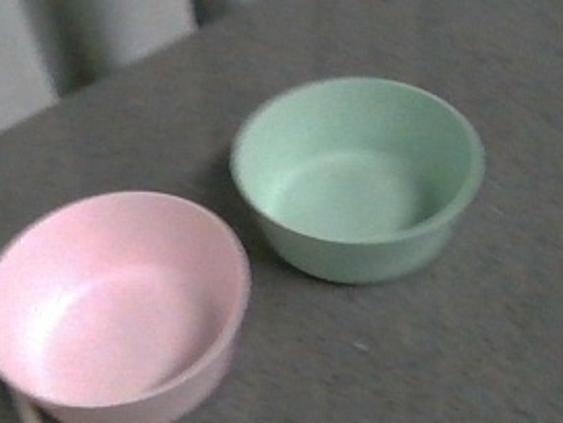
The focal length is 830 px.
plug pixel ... Plug not visible.
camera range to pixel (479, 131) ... 48.5 cm.
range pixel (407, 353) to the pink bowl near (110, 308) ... 14.3 cm.
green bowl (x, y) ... (355, 178)
